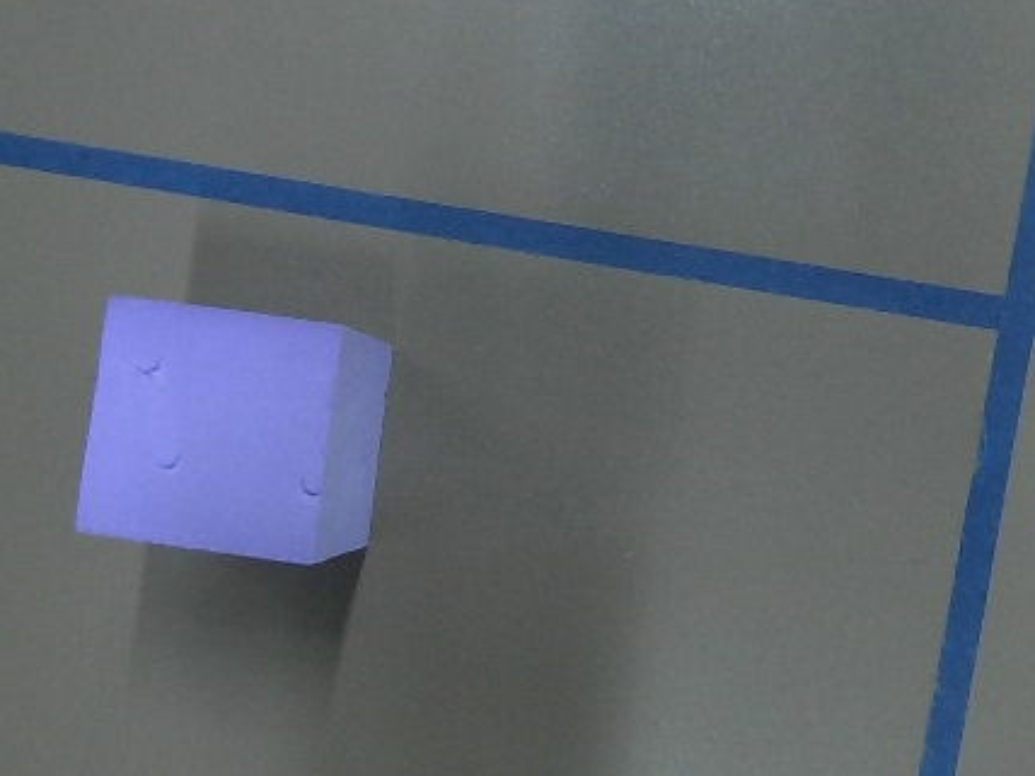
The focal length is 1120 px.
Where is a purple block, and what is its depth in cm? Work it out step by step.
Location: (235, 429)
Endpoints: (219, 549), (252, 312)
Apparent span = √((252 - 219)² + (549 - 312)²) = 239 px
True span ≈ 5.9 cm
Distance from the camera = focal length × true span / apparent span = 1120 × 5.9 / 239 = 27.6 cm
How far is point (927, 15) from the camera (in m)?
0.326
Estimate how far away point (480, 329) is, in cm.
33.4
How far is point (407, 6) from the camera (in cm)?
33.8
